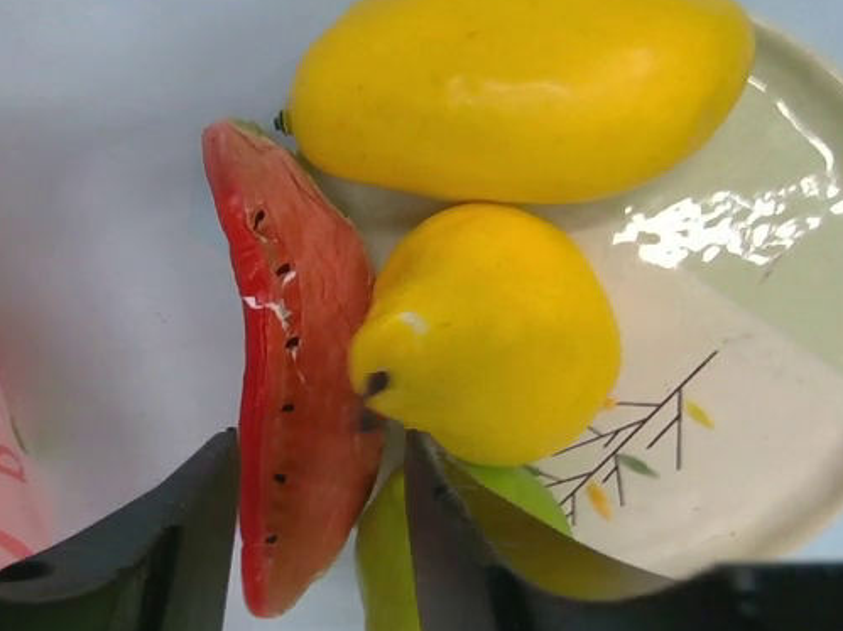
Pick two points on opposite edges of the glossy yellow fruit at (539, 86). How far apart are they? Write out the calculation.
Actual span ≈ 11.3 cm
Edge pixels: (299, 65), (733, 104)
Span in the image = √((733 - 299)² + (104 - 65)²) = 436 px
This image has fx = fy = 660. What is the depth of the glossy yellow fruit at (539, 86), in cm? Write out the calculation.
Distance = focal length × actual span / span in the image = 660 × 11.3 / 436 = 17.1 cm
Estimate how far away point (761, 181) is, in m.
0.192
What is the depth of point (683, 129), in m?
0.160
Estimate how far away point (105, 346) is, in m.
0.296
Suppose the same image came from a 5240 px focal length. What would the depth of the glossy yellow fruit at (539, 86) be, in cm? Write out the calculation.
Distance = focal length × actual span / span in the image = 5240 × 11.3 / 436 = 135.8 cm
